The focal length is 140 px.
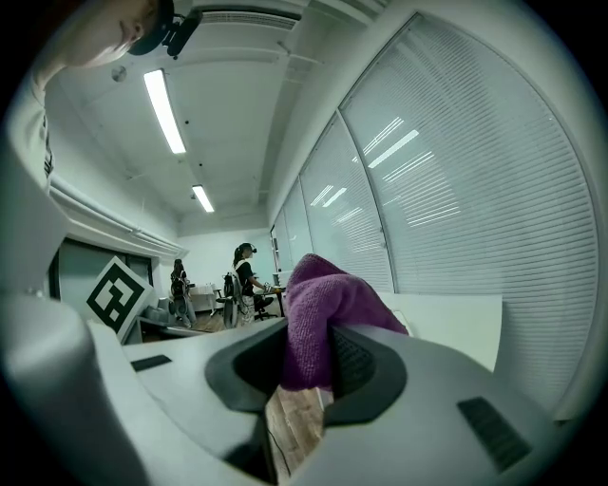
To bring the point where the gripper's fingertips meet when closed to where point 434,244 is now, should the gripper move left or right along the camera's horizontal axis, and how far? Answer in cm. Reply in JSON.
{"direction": "right", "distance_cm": 66.3}

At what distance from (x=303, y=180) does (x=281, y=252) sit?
2153mm

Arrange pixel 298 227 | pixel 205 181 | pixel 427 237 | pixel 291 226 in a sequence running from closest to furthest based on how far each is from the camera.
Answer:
pixel 427 237
pixel 298 227
pixel 291 226
pixel 205 181

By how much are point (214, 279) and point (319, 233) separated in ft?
13.373

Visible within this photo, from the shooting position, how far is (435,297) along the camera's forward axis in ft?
1.774

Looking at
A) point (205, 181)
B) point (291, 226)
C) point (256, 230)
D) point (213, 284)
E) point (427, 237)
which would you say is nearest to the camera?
point (427, 237)

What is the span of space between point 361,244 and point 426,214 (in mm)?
533

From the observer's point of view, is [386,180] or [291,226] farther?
[291,226]

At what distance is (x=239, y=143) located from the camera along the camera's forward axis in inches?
90.77

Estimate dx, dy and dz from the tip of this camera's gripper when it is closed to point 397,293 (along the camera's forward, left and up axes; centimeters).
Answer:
(69.4, -59.5, -25.8)

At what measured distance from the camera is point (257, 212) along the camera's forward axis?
4.955m

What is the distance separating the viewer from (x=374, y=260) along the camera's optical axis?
3.186 ft

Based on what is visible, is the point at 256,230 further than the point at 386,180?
Yes

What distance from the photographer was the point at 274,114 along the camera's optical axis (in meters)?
1.827

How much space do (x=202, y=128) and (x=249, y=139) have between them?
0.867 meters

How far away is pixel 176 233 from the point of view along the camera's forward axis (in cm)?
374.2

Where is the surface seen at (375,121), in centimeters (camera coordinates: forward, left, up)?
(75.2, -48.8, 86.7)

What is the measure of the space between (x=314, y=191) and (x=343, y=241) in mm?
786

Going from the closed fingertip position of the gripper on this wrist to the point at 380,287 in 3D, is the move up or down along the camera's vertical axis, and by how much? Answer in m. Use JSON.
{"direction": "down", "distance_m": 0.247}

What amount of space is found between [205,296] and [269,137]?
184.40 inches

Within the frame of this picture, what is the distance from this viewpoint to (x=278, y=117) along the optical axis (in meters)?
1.953

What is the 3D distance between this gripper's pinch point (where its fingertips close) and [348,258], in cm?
121.9

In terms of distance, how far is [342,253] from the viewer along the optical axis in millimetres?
1332

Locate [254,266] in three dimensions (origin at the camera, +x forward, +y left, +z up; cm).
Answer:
(459.4, 171.5, -70.3)

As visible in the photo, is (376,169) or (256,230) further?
(256,230)

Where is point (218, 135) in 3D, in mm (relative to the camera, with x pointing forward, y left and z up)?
(1957, 1550, 1972)

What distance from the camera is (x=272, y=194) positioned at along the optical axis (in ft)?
12.680
